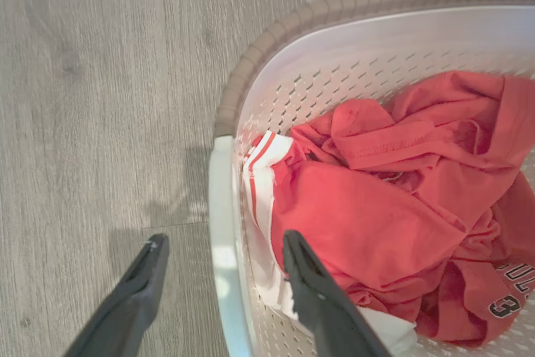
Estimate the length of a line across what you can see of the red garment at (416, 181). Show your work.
Actual size ≈ 19.4 cm
Edges: (389, 313), (439, 74)
Size in the image = sqrt((439 - 389)^2 + (313 - 74)^2) = 244 px
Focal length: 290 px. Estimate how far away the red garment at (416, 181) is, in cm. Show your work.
Depth = focal length * actual size / size in the image = 290 * 19.4 / 244 = 23.1 cm
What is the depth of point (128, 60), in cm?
29.9
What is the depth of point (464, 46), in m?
0.185
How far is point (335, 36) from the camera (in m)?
0.161
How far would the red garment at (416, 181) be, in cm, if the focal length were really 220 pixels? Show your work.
Depth = focal length * actual size / size in the image = 220 * 19.4 / 244 = 17.5 cm
